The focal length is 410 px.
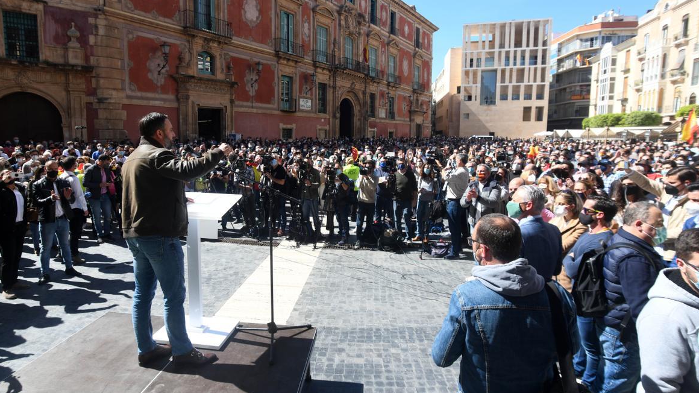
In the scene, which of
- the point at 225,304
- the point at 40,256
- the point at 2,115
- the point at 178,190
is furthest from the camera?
the point at 2,115

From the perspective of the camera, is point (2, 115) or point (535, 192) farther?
point (2, 115)

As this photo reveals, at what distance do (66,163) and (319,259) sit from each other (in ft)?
14.1

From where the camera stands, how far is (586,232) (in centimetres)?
378

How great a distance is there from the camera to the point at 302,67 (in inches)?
1083

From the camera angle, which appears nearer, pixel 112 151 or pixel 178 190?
pixel 178 190

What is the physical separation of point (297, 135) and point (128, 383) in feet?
83.1

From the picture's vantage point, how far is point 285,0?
83.6 ft

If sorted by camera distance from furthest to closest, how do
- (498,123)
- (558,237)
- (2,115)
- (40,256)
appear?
1. (498,123)
2. (2,115)
3. (40,256)
4. (558,237)

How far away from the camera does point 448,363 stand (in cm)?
196

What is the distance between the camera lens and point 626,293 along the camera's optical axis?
8.73 feet

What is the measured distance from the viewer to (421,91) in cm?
4499

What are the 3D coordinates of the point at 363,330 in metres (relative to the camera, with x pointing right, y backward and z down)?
(0.16, -4.60, 1.51)

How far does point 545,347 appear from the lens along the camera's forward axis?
1.88m

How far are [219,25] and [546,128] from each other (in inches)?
2097

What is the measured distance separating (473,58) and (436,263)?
6068 centimetres

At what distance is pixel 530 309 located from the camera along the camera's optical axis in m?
1.87

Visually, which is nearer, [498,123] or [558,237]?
[558,237]

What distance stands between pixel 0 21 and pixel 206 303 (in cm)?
1636

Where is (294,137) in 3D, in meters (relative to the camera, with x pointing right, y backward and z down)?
(-3.65, -27.26, -3.97)

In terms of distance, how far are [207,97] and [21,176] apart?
13.8m

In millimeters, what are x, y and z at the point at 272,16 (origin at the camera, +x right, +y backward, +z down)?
(-4673, -24643, -10865)

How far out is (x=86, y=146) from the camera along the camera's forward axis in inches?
609
